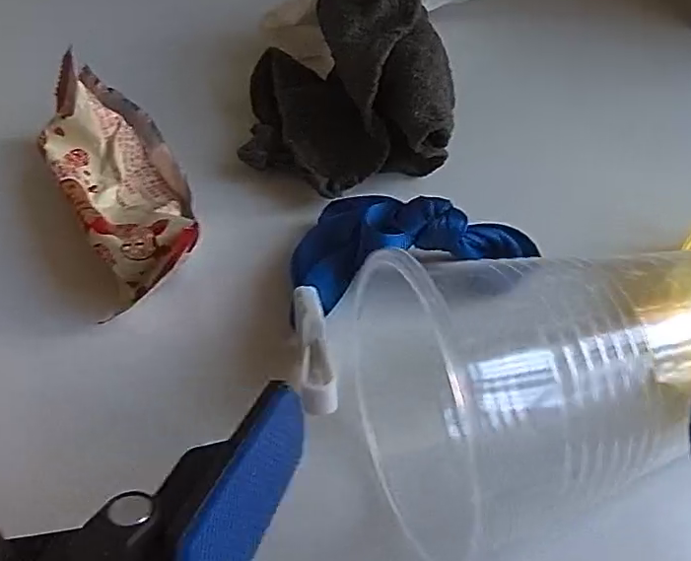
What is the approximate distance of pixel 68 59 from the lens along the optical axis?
0.199m

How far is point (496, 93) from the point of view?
9.99 inches

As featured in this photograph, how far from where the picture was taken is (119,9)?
307 mm

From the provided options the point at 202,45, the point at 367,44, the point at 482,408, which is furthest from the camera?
the point at 202,45

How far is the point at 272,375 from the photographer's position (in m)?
0.168

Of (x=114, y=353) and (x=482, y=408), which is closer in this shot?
(x=482, y=408)

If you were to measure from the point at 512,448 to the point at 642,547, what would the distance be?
0.211 feet

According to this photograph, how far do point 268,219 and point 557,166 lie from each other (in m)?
0.113

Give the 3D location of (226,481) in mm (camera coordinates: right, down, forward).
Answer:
(-19, 30, 87)

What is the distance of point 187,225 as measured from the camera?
0.156 meters

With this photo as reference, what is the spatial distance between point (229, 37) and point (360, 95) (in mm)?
125

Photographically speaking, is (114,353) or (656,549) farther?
(114,353)

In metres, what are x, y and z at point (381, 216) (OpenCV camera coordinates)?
(0.011, -0.019, 0.176)

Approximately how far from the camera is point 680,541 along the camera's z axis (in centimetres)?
13.1

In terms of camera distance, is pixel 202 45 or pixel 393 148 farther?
pixel 202 45

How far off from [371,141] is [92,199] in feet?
0.313

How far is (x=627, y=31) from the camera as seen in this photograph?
30.3 centimetres

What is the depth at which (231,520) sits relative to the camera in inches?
3.40

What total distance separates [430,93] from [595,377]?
0.370ft

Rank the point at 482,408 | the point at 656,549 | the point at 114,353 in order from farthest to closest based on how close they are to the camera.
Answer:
the point at 114,353, the point at 656,549, the point at 482,408

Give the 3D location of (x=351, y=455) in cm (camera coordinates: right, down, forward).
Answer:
(0.0, 4.5, 15.2)

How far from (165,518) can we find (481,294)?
71 millimetres

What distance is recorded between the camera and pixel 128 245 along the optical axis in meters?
0.160
